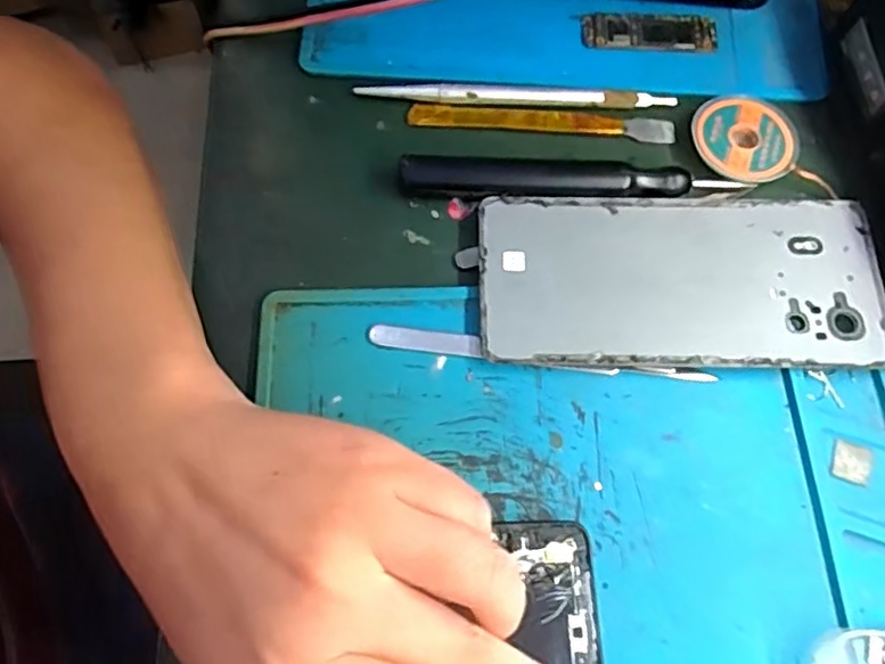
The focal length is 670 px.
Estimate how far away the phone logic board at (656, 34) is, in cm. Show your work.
Edges: (580, 29), (716, 34)
Physical span across the view ≈ 6.5 cm
Apparent span = √((716 - 580)² + (34 - 29)²) = 136 px
Distance = focal length · physical span / apparent span = 670 · 6.5 / 136 = 32.0 cm
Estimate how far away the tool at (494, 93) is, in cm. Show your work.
Edges: (351, 91), (678, 99)
Physical span across the view ≈ 14.9 cm
Apparent span = √((678 - 351)² + (99 - 91)²) = 327 px
Distance = focal length · physical span / apparent span = 670 · 14.9 / 327 = 30.5 cm
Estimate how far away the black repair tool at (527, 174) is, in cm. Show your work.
Edges: (398, 174), (692, 185)
Physical span across the view ≈ 12.6 cm
Apparent span = √((692 - 398)² + (185 - 174)²) = 294 px
Distance = focal length · physical span / apparent span = 670 · 12.6 / 294 = 28.7 cm
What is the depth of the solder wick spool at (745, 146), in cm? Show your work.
Edges: (692, 140), (799, 140)
Physical span across the view ≈ 4.7 cm
Apparent span = 799 - 692 = 107 px
Distance = focal length · physical span / apparent span = 670 · 4.7 / 107 = 29.4 cm
